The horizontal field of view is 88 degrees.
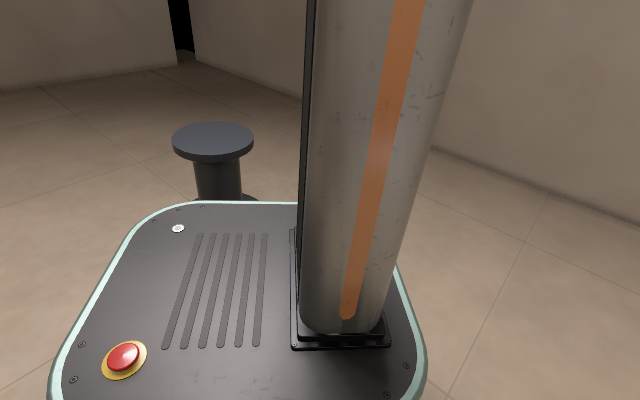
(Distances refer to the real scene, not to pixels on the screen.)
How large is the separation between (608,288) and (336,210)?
98.4 cm

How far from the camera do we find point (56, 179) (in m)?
1.09

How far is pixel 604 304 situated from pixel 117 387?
1.06 m

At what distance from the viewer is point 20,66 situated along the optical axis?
167.8 centimetres

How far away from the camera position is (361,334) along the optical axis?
420 mm

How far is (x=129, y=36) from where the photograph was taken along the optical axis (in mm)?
1990

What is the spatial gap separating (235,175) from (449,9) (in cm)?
73.3

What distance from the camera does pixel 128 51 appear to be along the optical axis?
202.0 cm

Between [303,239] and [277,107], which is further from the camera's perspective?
[277,107]

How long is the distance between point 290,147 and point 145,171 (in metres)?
0.56

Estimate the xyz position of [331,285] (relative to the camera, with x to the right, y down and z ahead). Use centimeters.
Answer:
(1.3, 9.4, 36.3)

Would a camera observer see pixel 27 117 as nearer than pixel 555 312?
No

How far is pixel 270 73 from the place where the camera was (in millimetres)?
1991

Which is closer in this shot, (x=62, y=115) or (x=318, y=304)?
(x=318, y=304)

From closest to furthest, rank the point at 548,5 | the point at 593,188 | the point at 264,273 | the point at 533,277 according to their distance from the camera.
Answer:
the point at 264,273 < the point at 533,277 < the point at 548,5 < the point at 593,188

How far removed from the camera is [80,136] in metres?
1.35

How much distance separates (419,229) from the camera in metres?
1.03

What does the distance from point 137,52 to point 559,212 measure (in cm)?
237.6

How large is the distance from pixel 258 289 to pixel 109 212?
0.73m

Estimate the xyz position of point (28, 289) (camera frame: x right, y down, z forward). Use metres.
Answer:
(-0.657, 0.202, 0.746)

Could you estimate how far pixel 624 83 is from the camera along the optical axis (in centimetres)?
101.5

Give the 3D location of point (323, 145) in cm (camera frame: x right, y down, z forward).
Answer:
(0.3, -4.5, 27.4)

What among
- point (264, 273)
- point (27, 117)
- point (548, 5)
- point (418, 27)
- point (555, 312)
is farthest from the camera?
point (27, 117)
